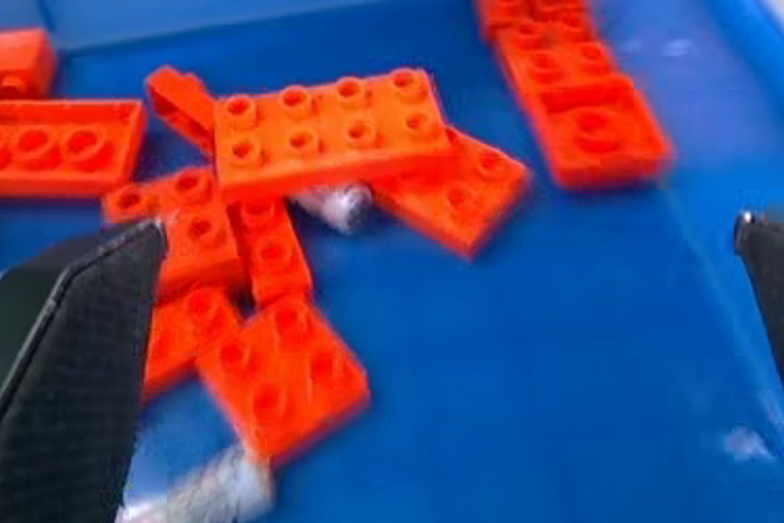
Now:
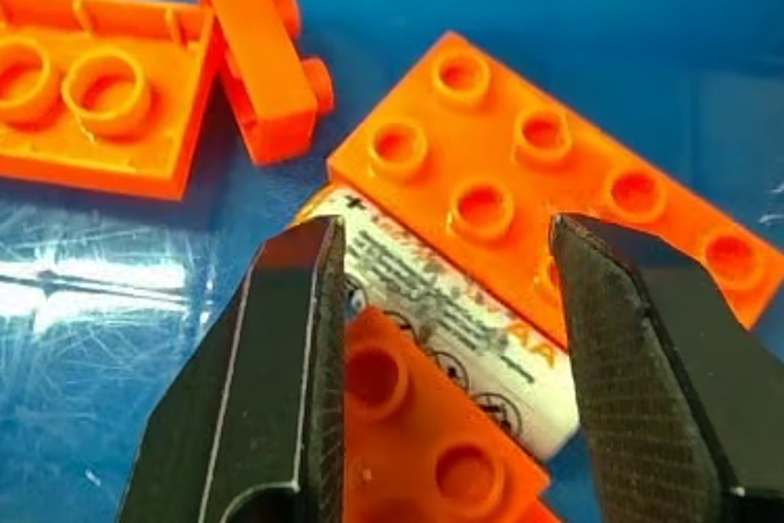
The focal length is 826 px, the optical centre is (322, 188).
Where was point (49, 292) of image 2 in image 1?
hidden
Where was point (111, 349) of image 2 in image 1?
hidden
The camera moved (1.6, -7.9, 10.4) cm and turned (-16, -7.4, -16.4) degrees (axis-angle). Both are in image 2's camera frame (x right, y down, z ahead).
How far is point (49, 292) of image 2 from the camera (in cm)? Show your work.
Same point in image 1: hidden, so can't triangulate
Depth ≈ 12.9 cm
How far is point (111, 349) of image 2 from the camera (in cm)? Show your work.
Same point in image 1: hidden, so can't triangulate
Depth ≈ 12.6 cm
